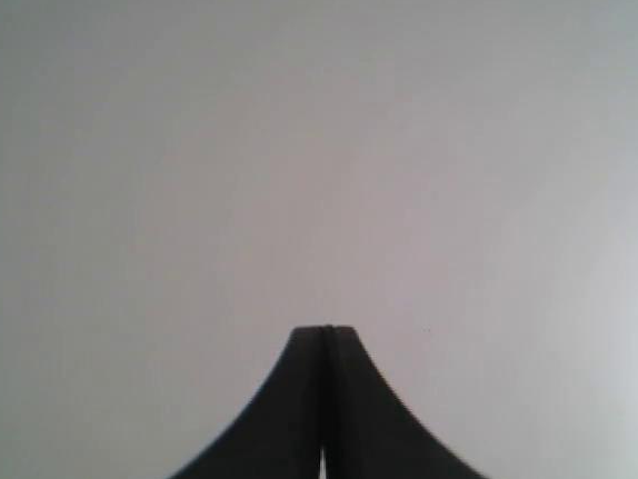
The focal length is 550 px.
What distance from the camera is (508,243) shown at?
0.629 m

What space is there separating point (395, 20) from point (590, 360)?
46.0 cm

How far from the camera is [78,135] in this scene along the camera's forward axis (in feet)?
1.842

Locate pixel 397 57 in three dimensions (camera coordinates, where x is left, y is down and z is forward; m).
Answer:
(-0.086, -0.201, 0.596)

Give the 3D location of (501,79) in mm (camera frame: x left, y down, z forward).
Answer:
(-207, -181, 616)

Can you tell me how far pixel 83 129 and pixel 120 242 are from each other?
123mm

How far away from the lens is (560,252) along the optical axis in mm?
645

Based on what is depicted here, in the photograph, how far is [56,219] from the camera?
22.69 inches

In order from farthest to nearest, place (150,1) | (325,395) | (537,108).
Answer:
(537,108) > (150,1) > (325,395)

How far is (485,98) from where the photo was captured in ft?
2.016

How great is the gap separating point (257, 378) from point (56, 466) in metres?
0.234

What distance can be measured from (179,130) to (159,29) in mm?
103

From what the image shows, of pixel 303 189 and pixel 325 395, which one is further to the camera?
pixel 303 189

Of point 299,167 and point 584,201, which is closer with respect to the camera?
point 299,167

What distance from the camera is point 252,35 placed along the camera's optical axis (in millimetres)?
570

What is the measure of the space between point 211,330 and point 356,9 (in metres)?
0.393

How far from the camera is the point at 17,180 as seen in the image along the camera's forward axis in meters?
0.561

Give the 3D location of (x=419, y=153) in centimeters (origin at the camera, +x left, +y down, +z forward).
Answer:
(-11.2, -9.5, 60.6)

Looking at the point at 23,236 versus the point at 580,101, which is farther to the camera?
the point at 580,101

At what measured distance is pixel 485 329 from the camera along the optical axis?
0.629 meters

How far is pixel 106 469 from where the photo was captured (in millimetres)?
634

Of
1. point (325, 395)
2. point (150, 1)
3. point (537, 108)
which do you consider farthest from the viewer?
point (537, 108)

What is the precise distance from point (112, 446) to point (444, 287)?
1.358ft
